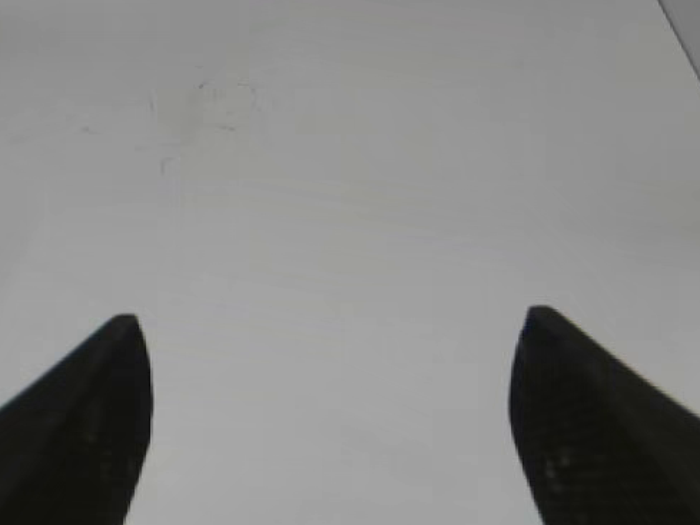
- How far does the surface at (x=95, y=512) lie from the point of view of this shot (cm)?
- That's 9.6 cm.
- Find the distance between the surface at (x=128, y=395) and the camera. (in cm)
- Around 10.7 cm.
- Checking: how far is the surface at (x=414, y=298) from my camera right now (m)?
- Maybe 0.376 m.
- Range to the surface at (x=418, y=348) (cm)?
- About 36.0 cm.
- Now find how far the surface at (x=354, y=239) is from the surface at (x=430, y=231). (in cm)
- Straight line: 4.4 cm.
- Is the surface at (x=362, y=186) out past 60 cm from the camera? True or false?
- False.
